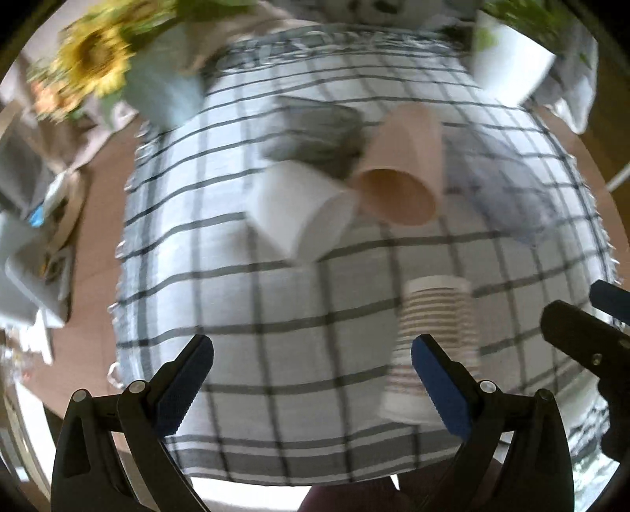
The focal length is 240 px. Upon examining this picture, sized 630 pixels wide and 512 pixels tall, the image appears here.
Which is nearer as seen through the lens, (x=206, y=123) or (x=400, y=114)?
(x=400, y=114)

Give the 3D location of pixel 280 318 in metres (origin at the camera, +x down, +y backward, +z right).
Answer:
(0.042, -0.196, -0.026)

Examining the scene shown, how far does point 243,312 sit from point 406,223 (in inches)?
6.36

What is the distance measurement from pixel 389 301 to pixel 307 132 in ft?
0.52

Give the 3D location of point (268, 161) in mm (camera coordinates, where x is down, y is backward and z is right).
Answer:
(-114, -240, -46)

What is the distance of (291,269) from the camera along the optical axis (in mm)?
206

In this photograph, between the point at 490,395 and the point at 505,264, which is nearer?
the point at 490,395

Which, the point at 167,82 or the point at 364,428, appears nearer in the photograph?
the point at 364,428

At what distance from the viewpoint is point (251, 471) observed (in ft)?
0.52

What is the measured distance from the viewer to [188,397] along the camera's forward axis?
0.253ft

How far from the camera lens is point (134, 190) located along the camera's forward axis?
0.27 m

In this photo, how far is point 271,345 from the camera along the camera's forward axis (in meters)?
0.19

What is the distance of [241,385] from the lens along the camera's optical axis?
184 mm

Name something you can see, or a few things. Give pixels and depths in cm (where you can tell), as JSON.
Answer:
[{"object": "white cup", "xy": [299, 209], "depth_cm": 14.9}, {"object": "tan cup", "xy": [401, 177]}, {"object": "grey glass", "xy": [315, 137]}]

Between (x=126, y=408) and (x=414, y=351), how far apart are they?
12.0 cm

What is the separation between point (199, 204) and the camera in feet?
0.78

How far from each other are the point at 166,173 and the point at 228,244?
15.7cm

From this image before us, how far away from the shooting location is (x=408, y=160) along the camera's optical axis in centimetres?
14.5
